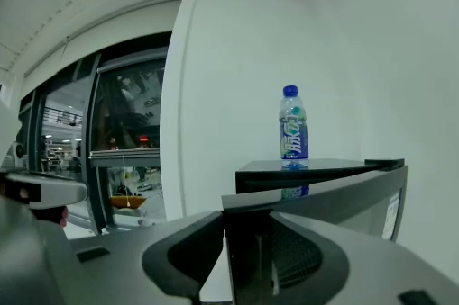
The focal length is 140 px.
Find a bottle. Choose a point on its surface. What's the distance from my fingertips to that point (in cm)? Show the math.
Where the fingertips would meet: at (239, 211), depth ≈ 10.7 cm
Bottle: at (292, 112), depth ≈ 31.3 cm
Forward = object depth - fingertip depth = 31.3 - 10.7 = 20.6 cm
Right of the fingertips ≈ 11.3 cm
Down from the fingertips ≈ -13.7 cm
Distance = √(forward² + right² + down²) = √(20.6² + 11.3² + (-13.7)²) = 27.2 cm
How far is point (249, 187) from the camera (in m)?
0.277
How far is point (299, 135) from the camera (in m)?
0.309
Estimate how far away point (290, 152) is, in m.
0.315
